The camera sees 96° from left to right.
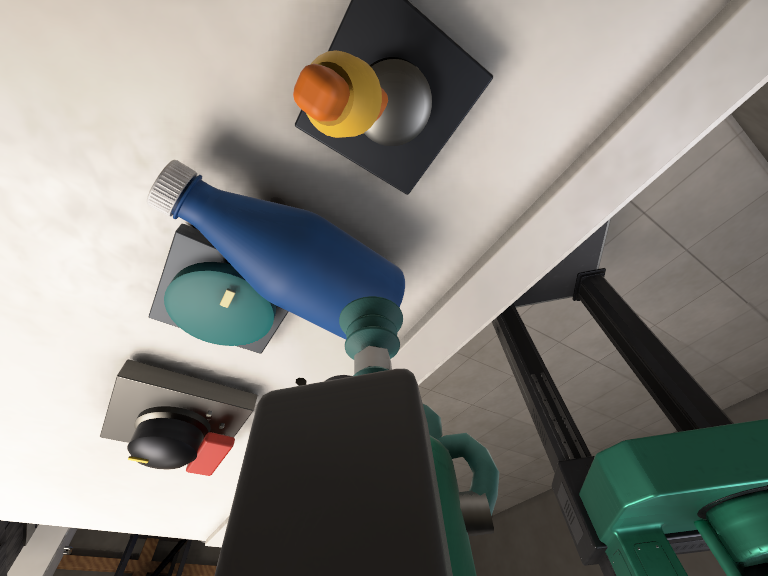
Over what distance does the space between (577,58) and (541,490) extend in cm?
406.0

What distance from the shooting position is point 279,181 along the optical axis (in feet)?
0.953

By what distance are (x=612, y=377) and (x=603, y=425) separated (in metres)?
0.650

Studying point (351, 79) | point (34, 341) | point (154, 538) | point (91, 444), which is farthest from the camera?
point (154, 538)

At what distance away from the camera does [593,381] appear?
2.215 m

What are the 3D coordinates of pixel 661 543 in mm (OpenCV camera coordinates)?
(490, 451, 609)

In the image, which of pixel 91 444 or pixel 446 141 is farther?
pixel 91 444

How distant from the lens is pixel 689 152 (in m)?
1.279

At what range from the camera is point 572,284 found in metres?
1.329

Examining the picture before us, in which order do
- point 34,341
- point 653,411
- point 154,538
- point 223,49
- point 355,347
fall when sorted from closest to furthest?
point 355,347
point 223,49
point 34,341
point 653,411
point 154,538

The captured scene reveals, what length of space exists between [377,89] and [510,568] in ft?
14.757

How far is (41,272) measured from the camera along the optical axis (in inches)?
13.16

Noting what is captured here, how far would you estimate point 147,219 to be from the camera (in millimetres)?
305

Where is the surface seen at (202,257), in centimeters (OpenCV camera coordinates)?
(-16.3, -2.7, 31.1)

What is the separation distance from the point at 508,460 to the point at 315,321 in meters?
3.172

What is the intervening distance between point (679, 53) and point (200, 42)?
0.333 m

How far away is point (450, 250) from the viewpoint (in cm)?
34.6

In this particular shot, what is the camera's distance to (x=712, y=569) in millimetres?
2290

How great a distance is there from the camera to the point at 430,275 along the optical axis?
365 mm

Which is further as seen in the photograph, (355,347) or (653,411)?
(653,411)

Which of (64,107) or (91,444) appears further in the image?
(91,444)

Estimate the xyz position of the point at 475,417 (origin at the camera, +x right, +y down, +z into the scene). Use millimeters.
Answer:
(641, 907, 2417)

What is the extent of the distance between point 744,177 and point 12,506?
240.7cm
